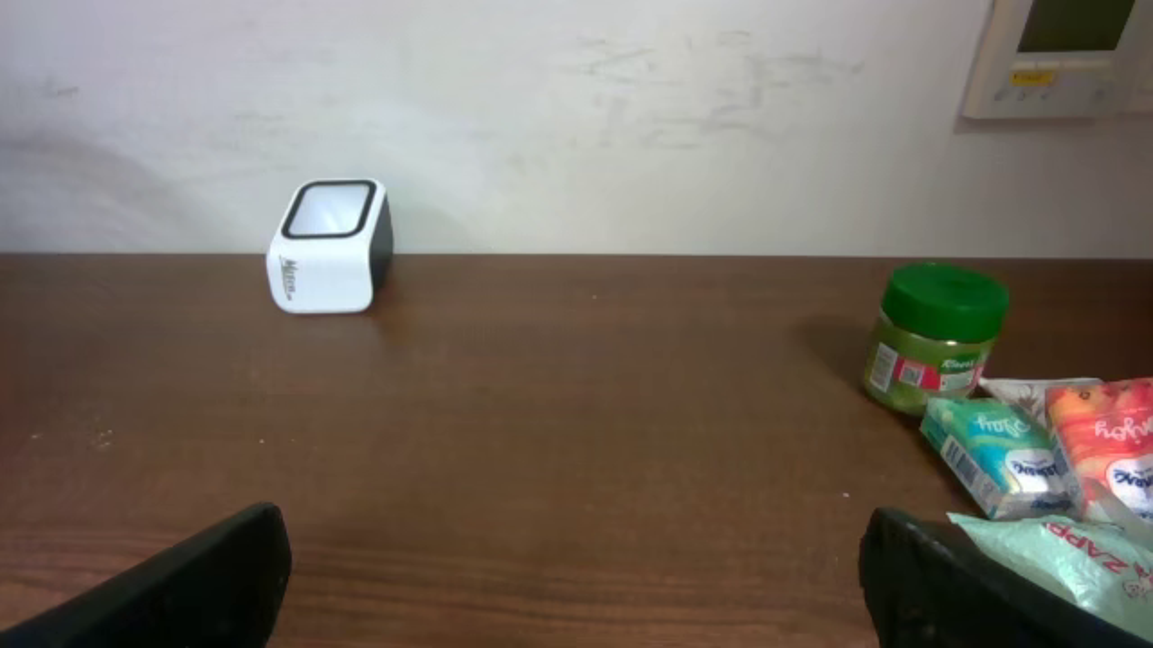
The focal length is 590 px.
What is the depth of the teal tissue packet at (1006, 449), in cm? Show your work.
True size: about 5.1 cm
Edge pixels: (964, 483), (1037, 425)
Apparent size = sqrt((1037 - 964)^2 + (483 - 425)^2) = 93 px
Distance from the camera = focal length * true size / apparent size = 590 * 5.1 / 93 = 32.4 cm
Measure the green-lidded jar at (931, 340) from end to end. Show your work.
True size: about 9.9 cm
Edge pixels: (908, 413), (956, 268)
Apparent size = sqrt((956 - 908)^2 + (413 - 268)^2) = 153 px
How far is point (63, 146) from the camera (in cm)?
60.4
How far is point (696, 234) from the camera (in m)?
0.613
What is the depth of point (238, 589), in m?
0.082
